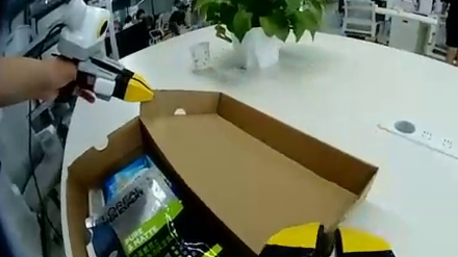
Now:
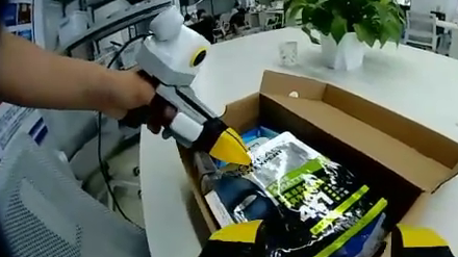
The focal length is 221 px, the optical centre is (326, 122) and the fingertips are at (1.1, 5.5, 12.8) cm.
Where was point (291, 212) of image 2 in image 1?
out of view
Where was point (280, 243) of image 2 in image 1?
out of view
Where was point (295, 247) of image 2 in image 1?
out of view
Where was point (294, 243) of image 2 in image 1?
out of view
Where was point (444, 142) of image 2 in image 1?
[350, 162]
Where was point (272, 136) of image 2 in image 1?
[142, 173]
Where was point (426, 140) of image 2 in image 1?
[327, 161]
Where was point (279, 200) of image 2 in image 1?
out of view
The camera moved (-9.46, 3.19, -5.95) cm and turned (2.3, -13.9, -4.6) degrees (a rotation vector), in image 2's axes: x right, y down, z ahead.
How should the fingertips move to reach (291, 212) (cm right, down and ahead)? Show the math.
Same point in image 1: out of view, so can't triangulate
Depth: about 17.8 cm
Right of the camera: about -3.0 cm
Down from the camera: about 7.9 cm
From the fingertips = (right, down, depth) - fingertips = (-3.0, 7.9, 17.8) - (1.1, 5.5, 12.8) = (-4.1, 2.4, 5.0) cm
Between the fingers? no
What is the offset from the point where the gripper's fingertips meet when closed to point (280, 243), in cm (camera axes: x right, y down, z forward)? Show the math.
Same point in image 1: out of view, so can't triangulate
Depth: about 15.4 cm
Right of the camera: about -3.7 cm
Down from the camera: about 9.7 cm
From the fingertips = (right, down, depth) - fingertips = (-3.7, 9.7, 15.4) - (1.1, 5.5, 12.8) = (-4.8, 4.2, 2.6) cm
Between the fingers? no
